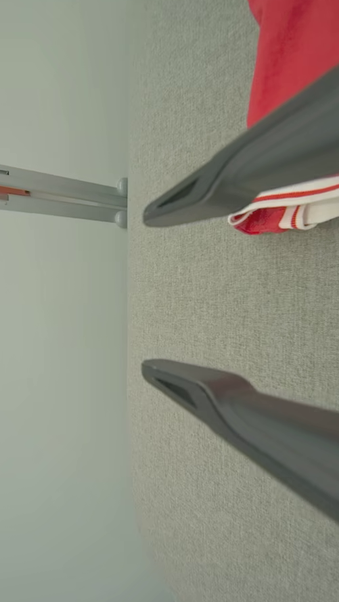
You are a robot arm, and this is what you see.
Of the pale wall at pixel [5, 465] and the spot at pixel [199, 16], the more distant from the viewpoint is the pale wall at pixel [5, 465].
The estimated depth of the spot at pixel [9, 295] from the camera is 594 millimetres.
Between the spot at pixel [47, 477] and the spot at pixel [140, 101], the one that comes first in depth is the spot at pixel [140, 101].
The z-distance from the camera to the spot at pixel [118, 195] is 720 millimetres.
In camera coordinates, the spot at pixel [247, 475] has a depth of 251 millimetres.
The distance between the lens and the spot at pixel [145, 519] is 391 millimetres.
